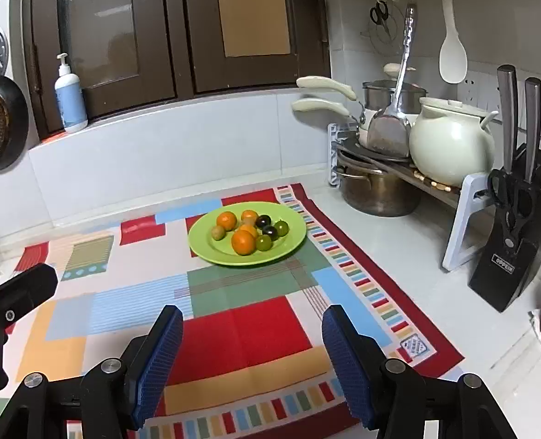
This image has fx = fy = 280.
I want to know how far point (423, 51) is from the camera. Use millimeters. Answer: Around 511 millimeters
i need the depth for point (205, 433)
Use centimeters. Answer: Around 21.4 centimeters
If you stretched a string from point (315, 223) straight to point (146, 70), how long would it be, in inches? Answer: Around 19.9 inches
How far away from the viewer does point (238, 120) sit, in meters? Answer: Around 0.596 meters
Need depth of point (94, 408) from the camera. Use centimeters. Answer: Around 5.0 centimeters
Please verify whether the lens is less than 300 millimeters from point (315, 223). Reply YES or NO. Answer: NO
